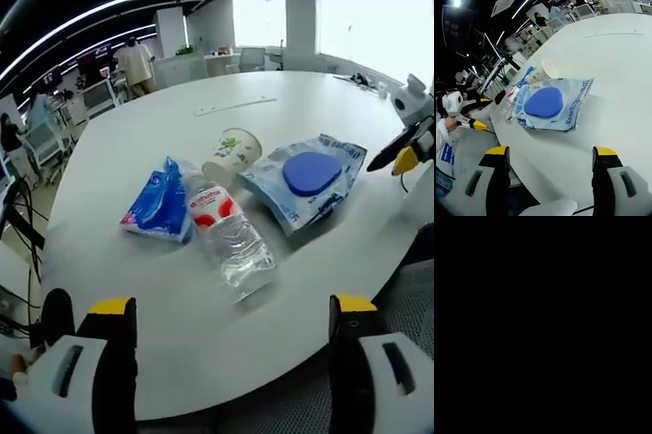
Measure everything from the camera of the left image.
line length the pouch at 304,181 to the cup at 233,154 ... 104 millimeters
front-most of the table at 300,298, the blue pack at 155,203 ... The table
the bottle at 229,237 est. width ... 52 millimeters
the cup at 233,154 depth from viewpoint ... 259 millimeters
